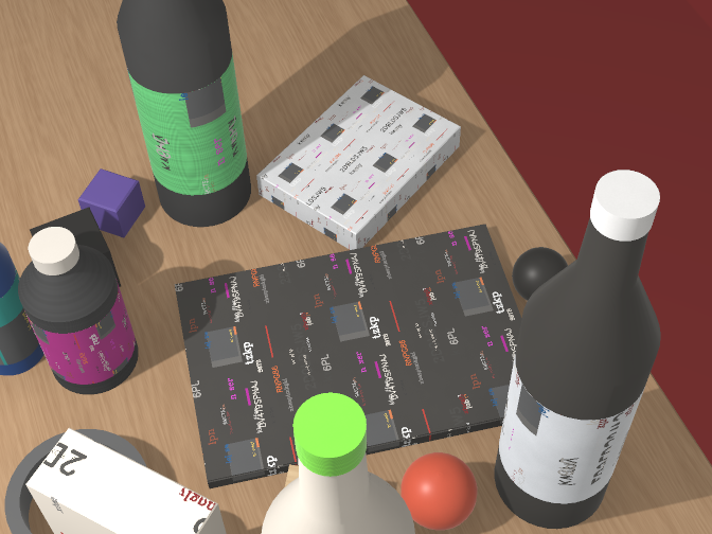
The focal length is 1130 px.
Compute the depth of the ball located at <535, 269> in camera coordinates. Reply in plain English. I'd estimate 82.9 cm.
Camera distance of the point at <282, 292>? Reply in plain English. That's 85.7 cm.
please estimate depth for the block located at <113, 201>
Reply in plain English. It's about 88.1 cm away.
